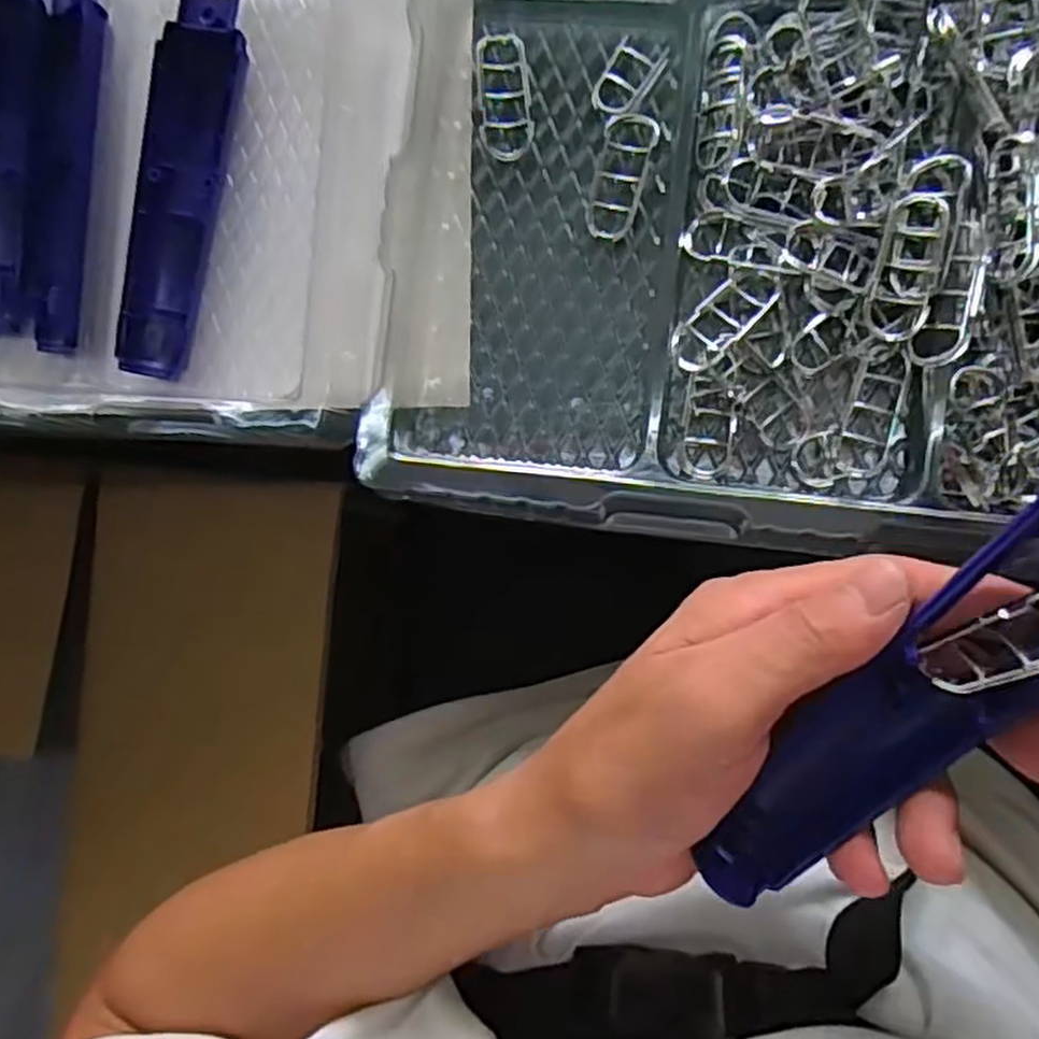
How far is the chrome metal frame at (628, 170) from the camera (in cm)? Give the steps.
Opposite edges: (637, 113), (608, 242)
True span ~ 5.5 cm
Span in pixels = sqrt((637 - 608)**2 + (242 - 113)**2) = 132 px
Focal length ~ 830 px
Depth = focal length * true span / span in pixels = 830 * 5.5 / 132 = 34.6 cm
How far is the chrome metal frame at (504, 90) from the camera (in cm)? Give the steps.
Opposite edges: (500, 33), (508, 163)
True span ~ 5.6 cm
Span in pixels = sqrt((508 - 500)**2 + (163 - 33)**2) = 130 px
Depth = focal length * true span / span in pixels = 830 * 5.6 / 130 = 35.8 cm
